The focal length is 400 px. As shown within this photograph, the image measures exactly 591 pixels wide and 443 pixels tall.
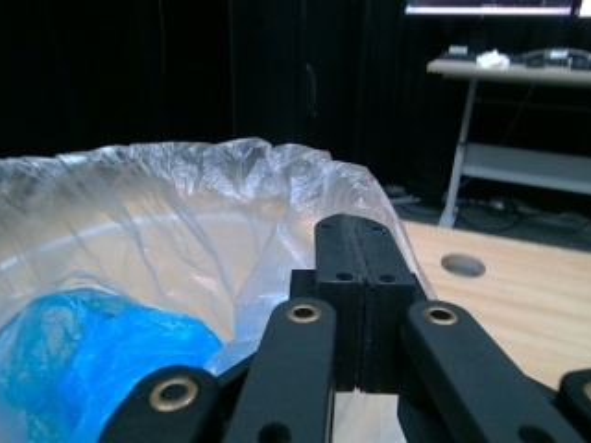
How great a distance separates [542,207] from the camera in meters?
1.97

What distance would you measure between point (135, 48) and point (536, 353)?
146.2cm

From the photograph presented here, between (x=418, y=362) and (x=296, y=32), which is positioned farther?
(x=296, y=32)

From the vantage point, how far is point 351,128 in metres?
2.25

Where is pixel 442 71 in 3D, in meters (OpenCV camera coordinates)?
(0.519, -0.532, 1.390)

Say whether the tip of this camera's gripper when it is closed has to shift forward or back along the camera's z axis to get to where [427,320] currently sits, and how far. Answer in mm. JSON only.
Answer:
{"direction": "back", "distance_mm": 44}

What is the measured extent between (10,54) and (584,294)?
1.32 m

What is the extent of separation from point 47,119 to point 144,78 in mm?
382

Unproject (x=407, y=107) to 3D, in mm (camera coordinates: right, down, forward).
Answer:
(581, -589, 2055)

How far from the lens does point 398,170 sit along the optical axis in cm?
222.5

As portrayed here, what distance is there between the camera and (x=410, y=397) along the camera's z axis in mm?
73

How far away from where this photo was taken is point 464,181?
2052 mm

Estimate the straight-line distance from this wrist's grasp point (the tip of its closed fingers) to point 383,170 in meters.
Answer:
2.24

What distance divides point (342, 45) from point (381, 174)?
735 millimetres

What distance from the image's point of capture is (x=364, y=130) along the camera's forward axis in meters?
2.23

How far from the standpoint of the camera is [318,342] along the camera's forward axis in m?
0.06

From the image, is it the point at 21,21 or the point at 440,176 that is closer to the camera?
the point at 21,21

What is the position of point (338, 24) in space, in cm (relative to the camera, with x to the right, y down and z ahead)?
(20.4, -91.8, 185.9)

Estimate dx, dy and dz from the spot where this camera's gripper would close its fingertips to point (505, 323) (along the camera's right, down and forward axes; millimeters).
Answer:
(182, 90, 254)

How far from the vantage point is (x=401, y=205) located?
2064 millimetres

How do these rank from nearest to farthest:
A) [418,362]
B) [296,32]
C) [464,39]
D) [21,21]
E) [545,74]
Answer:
[418,362] → [21,21] → [545,74] → [296,32] → [464,39]

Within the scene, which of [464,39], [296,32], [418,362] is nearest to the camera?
[418,362]

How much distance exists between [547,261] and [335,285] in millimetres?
479

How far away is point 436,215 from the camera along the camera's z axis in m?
1.97

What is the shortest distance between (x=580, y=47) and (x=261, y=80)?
1326mm

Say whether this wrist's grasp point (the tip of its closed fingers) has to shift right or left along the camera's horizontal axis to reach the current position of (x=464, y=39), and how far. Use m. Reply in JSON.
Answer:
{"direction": "right", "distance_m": 0.761}

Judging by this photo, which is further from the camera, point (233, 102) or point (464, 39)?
point (464, 39)
